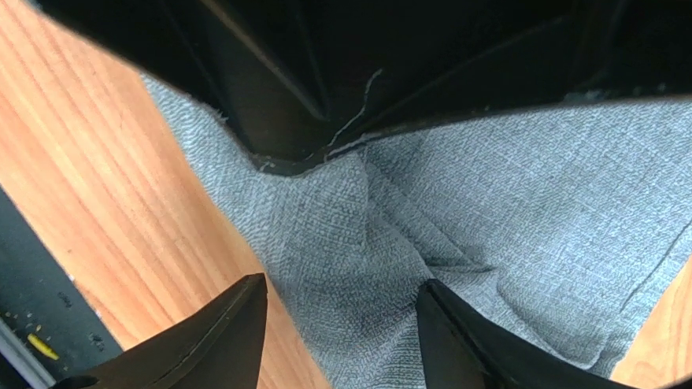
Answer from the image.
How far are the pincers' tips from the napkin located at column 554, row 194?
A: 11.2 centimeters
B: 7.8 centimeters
B
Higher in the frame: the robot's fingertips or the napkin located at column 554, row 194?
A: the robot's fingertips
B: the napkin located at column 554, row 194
B
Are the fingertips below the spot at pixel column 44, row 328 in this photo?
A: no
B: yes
A
